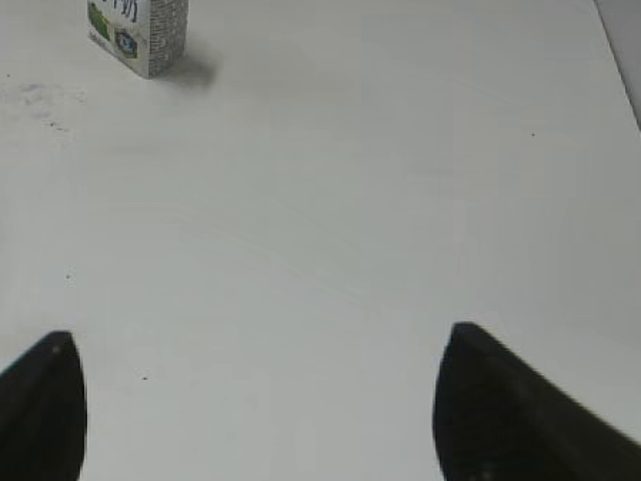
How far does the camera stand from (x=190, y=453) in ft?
1.110

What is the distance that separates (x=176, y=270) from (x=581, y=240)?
0.829 feet

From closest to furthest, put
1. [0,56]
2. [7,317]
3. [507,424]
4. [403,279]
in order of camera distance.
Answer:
[507,424]
[7,317]
[403,279]
[0,56]

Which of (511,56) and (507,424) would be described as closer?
(507,424)

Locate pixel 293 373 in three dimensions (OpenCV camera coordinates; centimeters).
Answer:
(-1.4, 7.0, 37.0)

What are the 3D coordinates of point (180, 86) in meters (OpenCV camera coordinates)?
(-0.099, -0.109, 0.488)

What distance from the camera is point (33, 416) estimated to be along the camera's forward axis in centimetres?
9.2

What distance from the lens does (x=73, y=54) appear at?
493 millimetres

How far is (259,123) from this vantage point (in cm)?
47.7

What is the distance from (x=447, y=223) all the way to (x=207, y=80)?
0.644ft

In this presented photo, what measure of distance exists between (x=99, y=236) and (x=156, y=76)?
14.3cm

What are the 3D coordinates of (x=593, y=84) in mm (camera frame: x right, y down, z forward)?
(207, -119, 553)

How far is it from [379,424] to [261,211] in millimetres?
148

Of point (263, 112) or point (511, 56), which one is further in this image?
point (511, 56)

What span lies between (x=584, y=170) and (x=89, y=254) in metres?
0.332

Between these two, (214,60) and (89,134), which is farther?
(214,60)

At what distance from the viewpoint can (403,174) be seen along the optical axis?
46.6 cm

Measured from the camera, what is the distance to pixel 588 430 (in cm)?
8.9

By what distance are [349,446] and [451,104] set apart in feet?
0.888

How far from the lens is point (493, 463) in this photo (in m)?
0.100

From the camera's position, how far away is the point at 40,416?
9.5cm

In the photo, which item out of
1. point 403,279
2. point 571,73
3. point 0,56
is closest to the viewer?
point 403,279

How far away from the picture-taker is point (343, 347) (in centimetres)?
38.3
